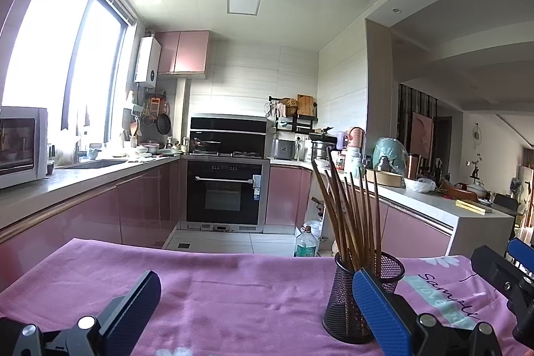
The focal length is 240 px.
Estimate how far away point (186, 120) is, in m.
2.66
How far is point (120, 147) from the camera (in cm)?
181.3
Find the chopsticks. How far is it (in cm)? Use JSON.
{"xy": [352, 217], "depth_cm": 29.3}
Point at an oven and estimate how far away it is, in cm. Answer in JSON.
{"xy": [225, 193], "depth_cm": 239.4}
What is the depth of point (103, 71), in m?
1.57
